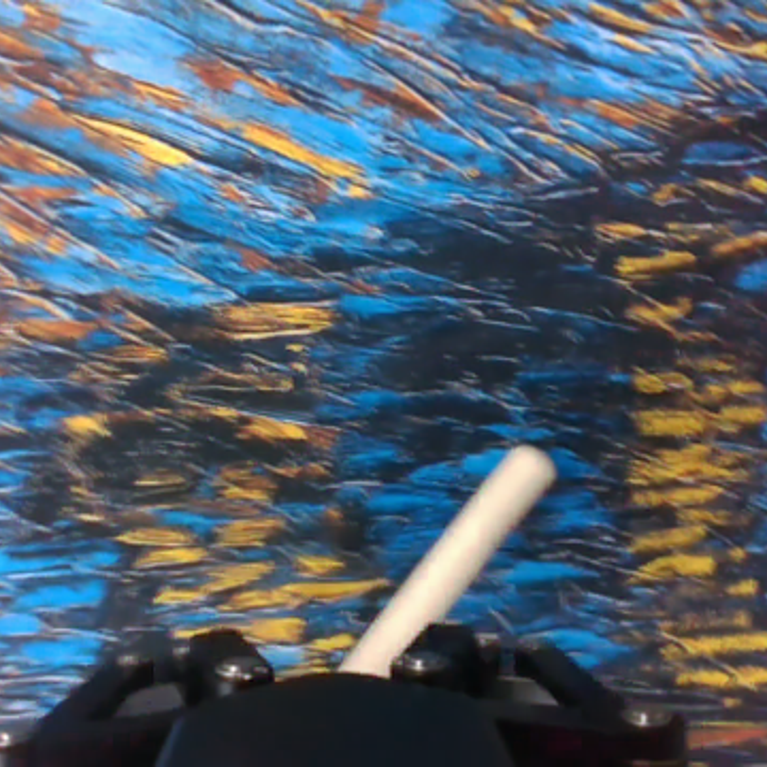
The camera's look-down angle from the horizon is 81 degrees.
